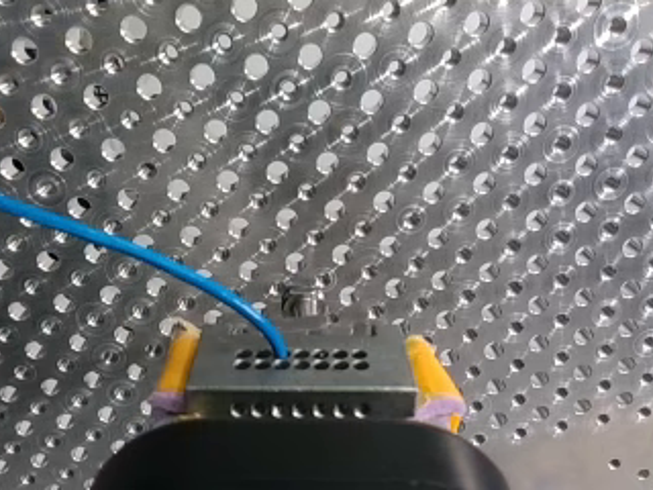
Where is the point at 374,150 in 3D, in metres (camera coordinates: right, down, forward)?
(0.019, -0.037, 0.242)

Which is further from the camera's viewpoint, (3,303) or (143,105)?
(3,303)

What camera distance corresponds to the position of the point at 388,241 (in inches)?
10.13

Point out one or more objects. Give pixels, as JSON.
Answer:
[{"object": "metal block", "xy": [303, 376]}, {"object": "thin blue cable", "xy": [66, 227]}]

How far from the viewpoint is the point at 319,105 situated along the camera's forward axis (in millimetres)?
233

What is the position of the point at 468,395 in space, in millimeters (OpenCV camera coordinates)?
(66, 71, 291)

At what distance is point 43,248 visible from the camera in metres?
0.247

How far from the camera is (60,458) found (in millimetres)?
289

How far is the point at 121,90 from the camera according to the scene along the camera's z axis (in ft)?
0.740

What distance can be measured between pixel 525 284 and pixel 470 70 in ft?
0.314

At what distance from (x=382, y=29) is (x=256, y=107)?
0.175 feet

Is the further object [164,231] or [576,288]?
[576,288]

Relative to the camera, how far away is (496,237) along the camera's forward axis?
261mm

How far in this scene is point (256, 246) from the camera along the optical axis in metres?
0.254

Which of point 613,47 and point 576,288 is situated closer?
point 613,47

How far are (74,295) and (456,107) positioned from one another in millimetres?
173

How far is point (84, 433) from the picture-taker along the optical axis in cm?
28.4

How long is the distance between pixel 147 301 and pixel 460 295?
135mm
